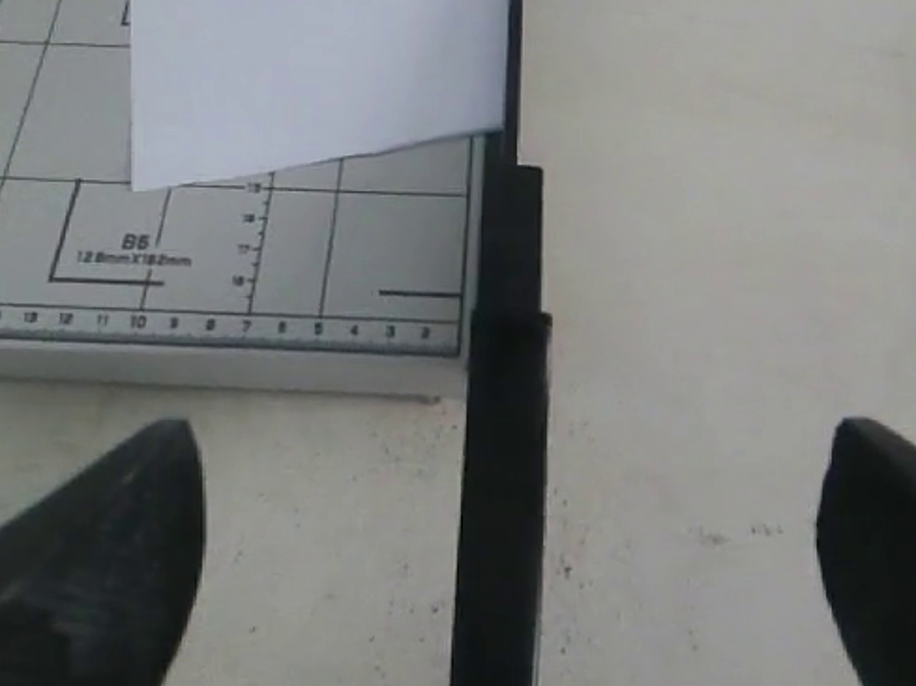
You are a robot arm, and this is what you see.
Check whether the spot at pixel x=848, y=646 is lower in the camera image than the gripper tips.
yes
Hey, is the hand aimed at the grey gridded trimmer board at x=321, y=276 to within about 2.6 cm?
no
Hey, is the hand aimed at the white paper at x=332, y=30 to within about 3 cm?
no
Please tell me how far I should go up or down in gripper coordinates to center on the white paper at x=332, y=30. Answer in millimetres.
30 mm up
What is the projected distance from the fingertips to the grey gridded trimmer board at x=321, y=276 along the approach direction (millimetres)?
143 mm
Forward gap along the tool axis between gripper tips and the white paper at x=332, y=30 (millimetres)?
208 mm
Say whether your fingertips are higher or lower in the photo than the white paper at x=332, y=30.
lower
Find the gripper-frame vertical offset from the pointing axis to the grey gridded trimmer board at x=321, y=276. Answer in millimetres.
31 mm down
